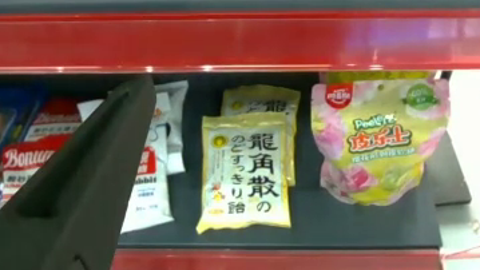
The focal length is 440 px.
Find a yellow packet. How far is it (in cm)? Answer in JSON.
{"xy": [245, 190], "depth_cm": 69.1}
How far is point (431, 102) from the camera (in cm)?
58.7
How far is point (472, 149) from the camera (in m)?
1.381
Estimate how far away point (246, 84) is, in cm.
82.3
